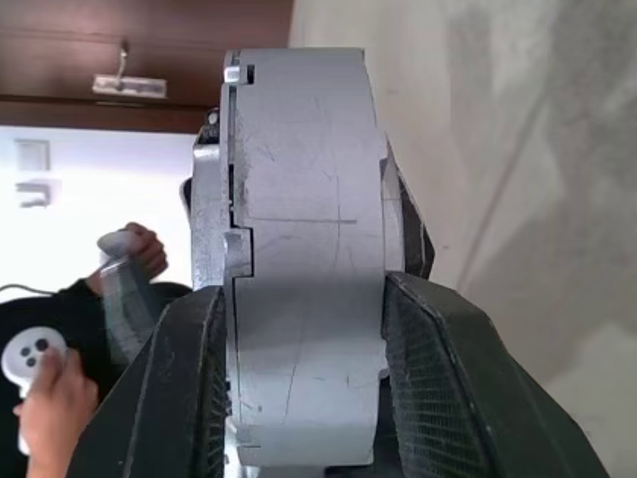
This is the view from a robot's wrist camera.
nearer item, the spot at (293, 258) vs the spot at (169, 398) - the spot at (169, 398)
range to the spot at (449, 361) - 0.073 m
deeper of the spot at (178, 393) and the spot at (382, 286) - the spot at (382, 286)
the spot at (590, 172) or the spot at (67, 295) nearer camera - the spot at (590, 172)
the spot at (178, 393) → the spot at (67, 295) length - 0.834 m
